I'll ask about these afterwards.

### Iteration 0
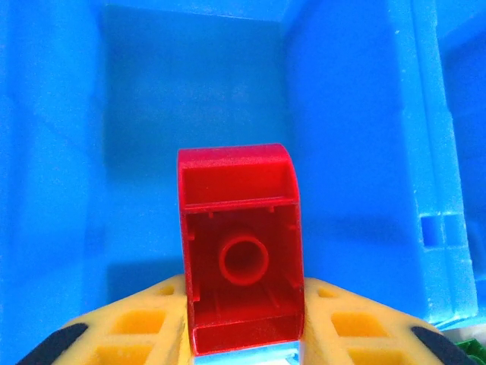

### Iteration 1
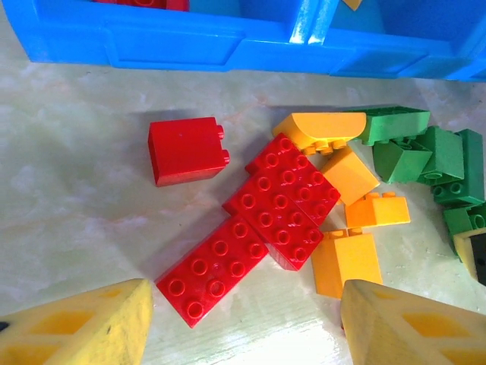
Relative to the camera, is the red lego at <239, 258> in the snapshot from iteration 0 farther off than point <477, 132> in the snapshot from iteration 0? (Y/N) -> N
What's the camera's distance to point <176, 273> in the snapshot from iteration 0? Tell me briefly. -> 19.1 cm from the camera.
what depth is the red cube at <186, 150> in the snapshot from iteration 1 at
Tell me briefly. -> Estimated at 16.9 cm.
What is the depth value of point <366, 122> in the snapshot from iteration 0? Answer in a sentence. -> Its depth is about 13.6 cm.
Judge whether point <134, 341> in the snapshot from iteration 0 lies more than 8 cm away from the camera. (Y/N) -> N
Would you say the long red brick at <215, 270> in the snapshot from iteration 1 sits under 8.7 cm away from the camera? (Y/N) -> N
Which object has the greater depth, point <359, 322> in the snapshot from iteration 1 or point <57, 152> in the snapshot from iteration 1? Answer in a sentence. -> Point <57, 152> in the snapshot from iteration 1 sits farther back.
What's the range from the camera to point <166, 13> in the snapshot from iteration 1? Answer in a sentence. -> That's 15.4 cm.
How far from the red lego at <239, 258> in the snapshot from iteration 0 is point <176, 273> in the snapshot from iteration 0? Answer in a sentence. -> My estimate is 11.3 cm.
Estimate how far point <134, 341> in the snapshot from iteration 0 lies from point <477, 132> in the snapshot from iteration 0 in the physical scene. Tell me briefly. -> Roughly 28.6 cm.
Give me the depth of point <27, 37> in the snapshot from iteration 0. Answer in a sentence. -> It's roughly 9.6 cm from the lens.
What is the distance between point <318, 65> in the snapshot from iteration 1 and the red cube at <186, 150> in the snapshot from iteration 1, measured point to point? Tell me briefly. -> 11.6 cm
